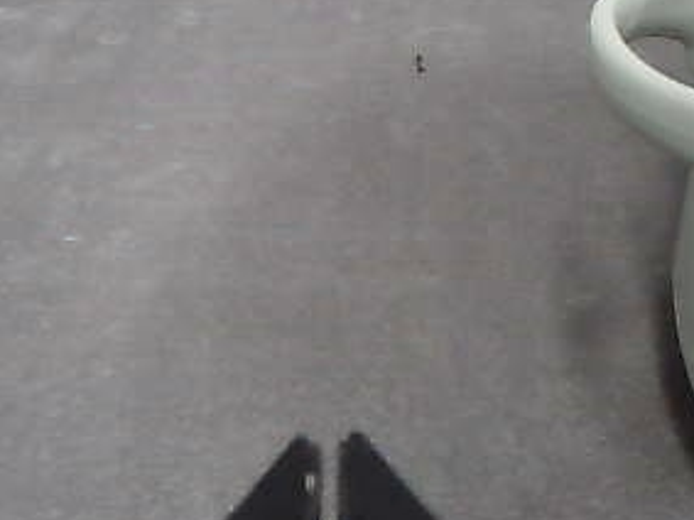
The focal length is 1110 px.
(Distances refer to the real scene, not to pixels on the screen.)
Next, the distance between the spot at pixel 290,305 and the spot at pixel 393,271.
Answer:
I get 36 mm.
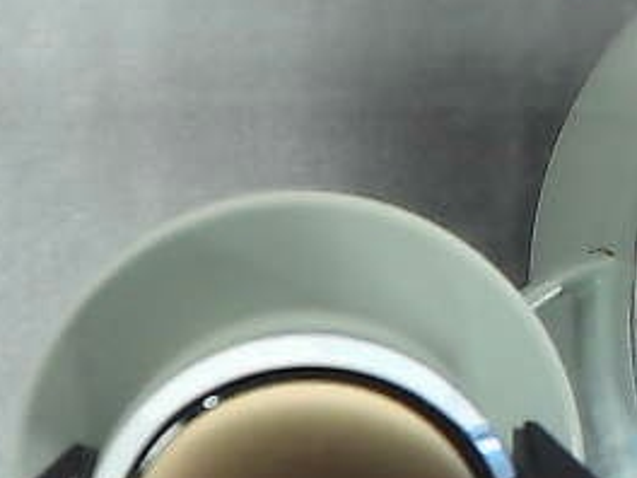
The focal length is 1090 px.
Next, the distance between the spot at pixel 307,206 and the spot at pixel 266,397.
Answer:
I get 31 mm.
